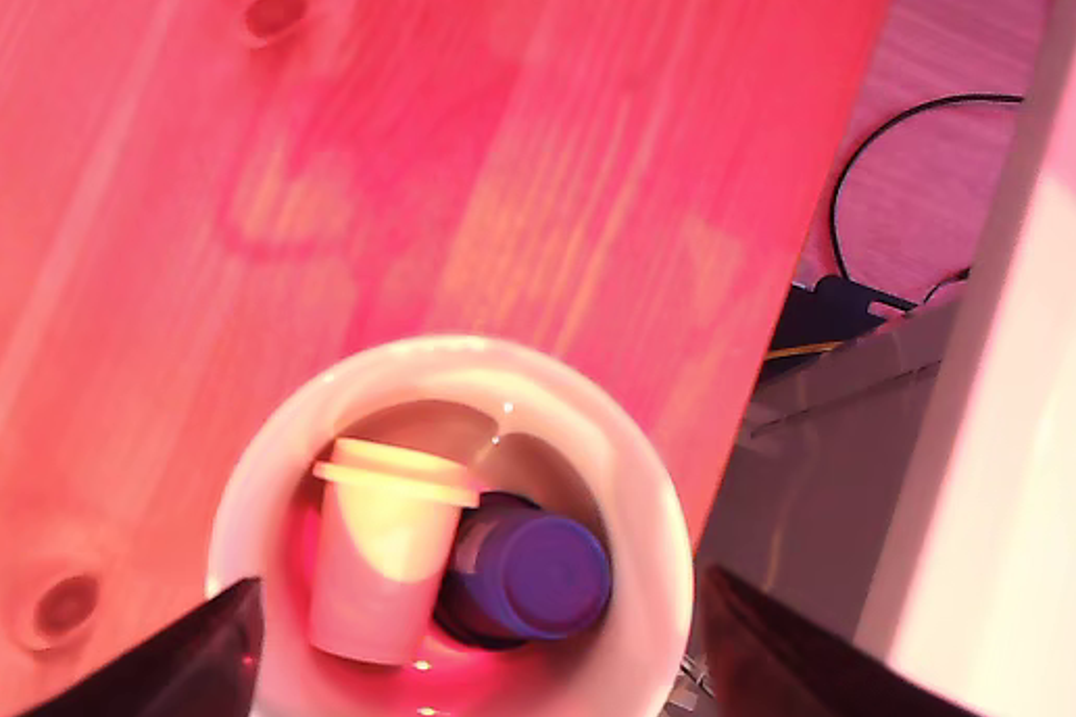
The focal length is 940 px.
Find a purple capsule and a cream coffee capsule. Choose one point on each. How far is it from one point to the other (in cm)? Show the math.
Purple capsule: pixel (528, 580), depth ≈ 17.7 cm
Cream coffee capsule: pixel (376, 549), depth ≈ 17.6 cm
Gap across the image ≈ 2.9 cm
Depth gap = 17.7 - 17.6 = 0.1 cm
Total distance = √(gap across the image² + depth gap²) = √(2.9² + 0.1²) = 2.9 cm
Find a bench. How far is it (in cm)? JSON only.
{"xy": [82, 199], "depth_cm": 23.9}
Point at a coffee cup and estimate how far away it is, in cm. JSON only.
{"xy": [653, 513], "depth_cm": 16.5}
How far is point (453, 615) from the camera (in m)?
0.21
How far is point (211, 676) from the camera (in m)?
0.11
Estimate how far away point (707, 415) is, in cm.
24.5
